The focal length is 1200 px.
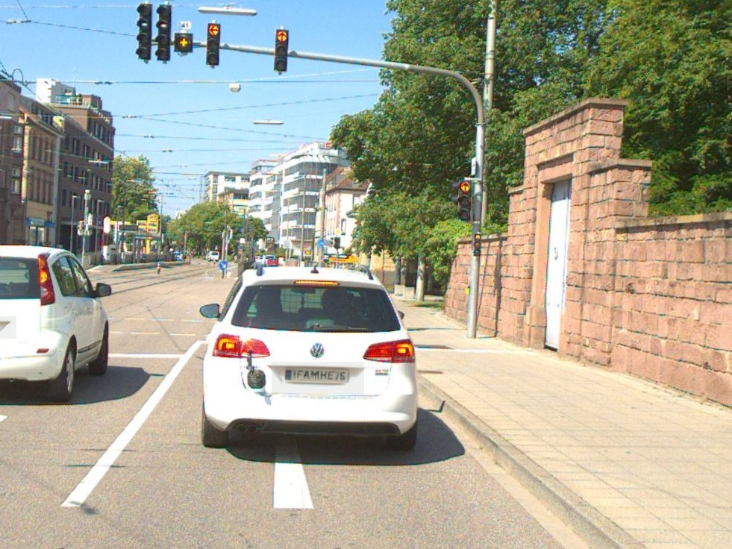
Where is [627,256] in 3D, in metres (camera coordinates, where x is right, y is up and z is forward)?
(3.59, 0.24, 16.75)

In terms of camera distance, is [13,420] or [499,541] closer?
[499,541]

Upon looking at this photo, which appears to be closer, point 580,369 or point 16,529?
point 16,529

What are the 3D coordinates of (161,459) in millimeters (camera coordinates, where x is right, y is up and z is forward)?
(-1573, -1355, 9191)

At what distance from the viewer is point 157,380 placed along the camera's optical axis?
1444 centimetres

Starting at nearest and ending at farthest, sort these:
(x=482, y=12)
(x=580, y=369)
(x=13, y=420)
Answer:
(x=13, y=420), (x=580, y=369), (x=482, y=12)

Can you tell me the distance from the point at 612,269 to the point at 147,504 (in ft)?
35.5

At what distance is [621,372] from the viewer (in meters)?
16.4

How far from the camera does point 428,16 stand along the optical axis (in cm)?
3725

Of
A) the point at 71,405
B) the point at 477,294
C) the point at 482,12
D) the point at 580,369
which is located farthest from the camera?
the point at 482,12

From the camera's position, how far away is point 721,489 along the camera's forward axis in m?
7.85

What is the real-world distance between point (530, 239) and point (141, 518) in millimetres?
16302

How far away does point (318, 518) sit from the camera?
7.24 meters

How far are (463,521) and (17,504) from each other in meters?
2.74

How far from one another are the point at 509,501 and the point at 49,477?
316 cm

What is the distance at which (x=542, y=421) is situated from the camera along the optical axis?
11.1 metres

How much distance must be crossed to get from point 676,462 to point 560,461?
0.89m

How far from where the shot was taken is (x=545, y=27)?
119ft

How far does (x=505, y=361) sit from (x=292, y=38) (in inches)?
384

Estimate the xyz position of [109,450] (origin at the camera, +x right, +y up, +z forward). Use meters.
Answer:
(-2.04, -1.33, 9.49)

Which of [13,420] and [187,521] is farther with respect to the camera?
[13,420]

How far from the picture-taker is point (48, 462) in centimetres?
890

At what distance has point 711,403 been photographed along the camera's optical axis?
13.0 metres
